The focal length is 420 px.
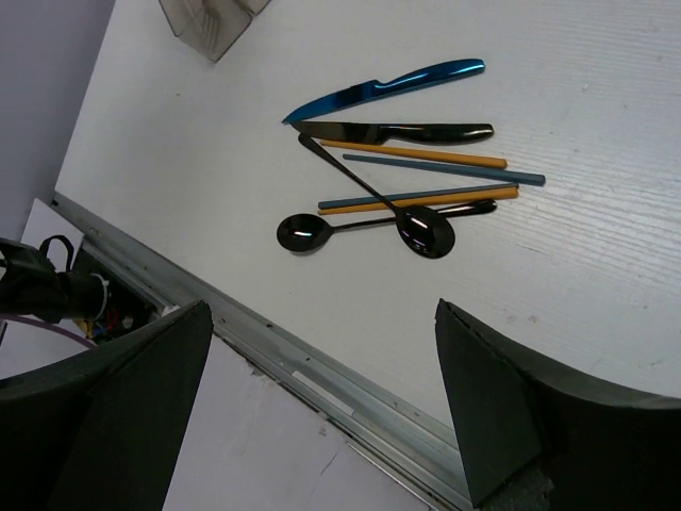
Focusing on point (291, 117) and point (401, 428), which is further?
point (291, 117)

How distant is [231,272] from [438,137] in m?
0.27

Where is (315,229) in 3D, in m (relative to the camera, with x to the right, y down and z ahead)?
(-0.025, -0.032, 0.408)

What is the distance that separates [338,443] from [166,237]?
34.5cm

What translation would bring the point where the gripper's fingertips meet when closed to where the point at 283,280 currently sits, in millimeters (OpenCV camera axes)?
(-54, 3, 288)

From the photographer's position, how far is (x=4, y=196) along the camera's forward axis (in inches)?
27.81

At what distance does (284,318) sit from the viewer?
432 mm

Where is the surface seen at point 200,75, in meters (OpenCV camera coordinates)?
(-0.186, -0.248, 0.549)

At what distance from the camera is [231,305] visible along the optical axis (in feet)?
1.55

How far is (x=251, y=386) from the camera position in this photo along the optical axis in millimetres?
438

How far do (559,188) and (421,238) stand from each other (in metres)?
0.11

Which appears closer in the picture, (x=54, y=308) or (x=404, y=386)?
(x=404, y=386)

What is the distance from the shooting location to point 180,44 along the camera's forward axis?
1.905 feet

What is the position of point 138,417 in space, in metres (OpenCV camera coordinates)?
(-0.047, 0.036, 0.096)

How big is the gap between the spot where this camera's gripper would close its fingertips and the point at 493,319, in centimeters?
22.0

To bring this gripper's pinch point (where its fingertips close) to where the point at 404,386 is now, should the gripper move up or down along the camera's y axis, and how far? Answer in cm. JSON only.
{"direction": "down", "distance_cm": 9.1}

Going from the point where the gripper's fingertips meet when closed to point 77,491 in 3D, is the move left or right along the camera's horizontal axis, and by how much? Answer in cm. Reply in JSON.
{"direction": "left", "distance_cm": 4.2}

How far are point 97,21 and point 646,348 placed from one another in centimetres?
89.7

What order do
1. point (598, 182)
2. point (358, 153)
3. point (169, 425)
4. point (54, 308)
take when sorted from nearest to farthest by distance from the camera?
point (169, 425), point (598, 182), point (358, 153), point (54, 308)

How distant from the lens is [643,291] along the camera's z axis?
0.28m

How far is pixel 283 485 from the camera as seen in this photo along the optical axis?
0.40m

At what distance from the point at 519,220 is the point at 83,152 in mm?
687

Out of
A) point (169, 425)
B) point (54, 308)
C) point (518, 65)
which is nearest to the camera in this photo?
point (169, 425)

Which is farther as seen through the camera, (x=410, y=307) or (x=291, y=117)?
(x=291, y=117)

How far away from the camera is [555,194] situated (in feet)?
1.03

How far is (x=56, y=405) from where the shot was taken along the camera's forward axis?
6.8 centimetres

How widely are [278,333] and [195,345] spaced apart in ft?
1.01
